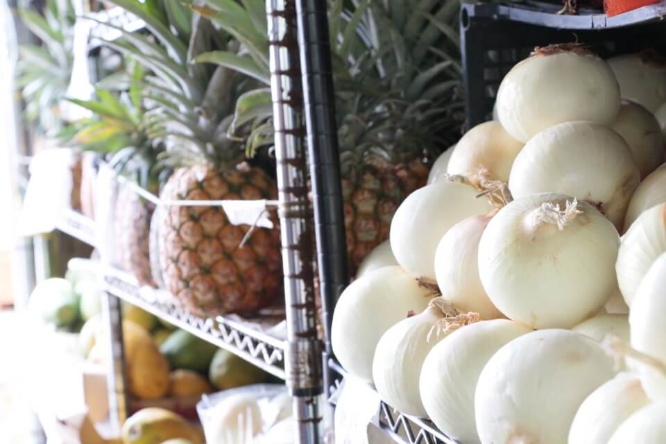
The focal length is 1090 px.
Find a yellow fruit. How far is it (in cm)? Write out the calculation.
Position in the image: (144, 363)
Opposite edges: (130, 322), (156, 398)
Size in the image = sqrt((156 - 130)^2 + (398 - 322)^2) = 80 px
Physical size ≈ 11.6 cm
Depth = focal length * physical size / size in the image = 1090 * 11.6 / 80 = 158.1 cm
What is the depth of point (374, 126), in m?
1.17
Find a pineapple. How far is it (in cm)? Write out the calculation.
Position in the image: (127, 161)
Opposite edges: (110, 93), (141, 284)
Size in the image = sqrt((141 - 110)^2 + (284 - 93)^2) = 193 px
Physical size ≈ 26.8 cm
Depth = focal length * physical size / size in the image = 1090 * 26.8 / 193 = 151.4 cm
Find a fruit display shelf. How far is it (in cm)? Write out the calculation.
Position in the image: (207, 328)
Opposite edges: (57, 226), (284, 363)
Size in the image = sqrt((284 - 57)^2 + (363 - 226)^2) = 265 px
Physical size ≈ 31.3 cm
Depth = focal length * physical size / size in the image = 1090 * 31.3 / 265 = 128.7 cm
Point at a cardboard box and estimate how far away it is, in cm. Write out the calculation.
Position in the image: (96, 392)
Opposite edges: (92, 362), (99, 422)
Size in the image = sqrt((99 - 92)^2 + (422 - 362)^2) = 60 px
Physical size ≈ 8.7 cm
Depth = focal length * physical size / size in the image = 1090 * 8.7 / 60 = 158.1 cm
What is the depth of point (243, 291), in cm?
126.5
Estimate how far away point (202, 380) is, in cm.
156.9
